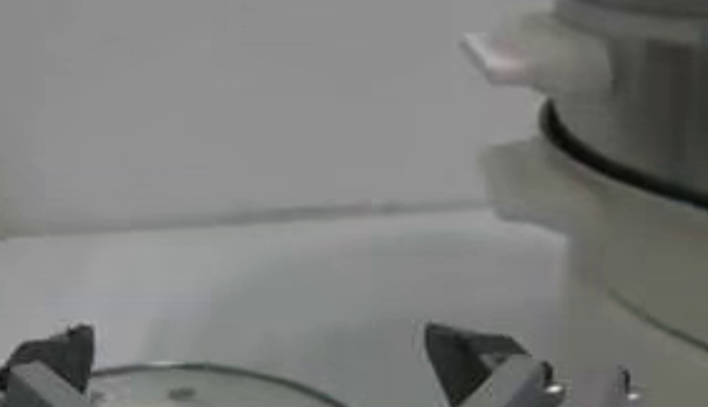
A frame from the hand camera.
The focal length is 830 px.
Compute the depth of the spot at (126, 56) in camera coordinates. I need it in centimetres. 66.3
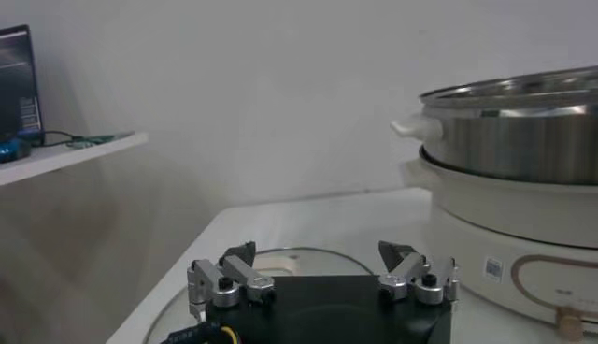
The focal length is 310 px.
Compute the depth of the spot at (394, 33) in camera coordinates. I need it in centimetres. 61.4
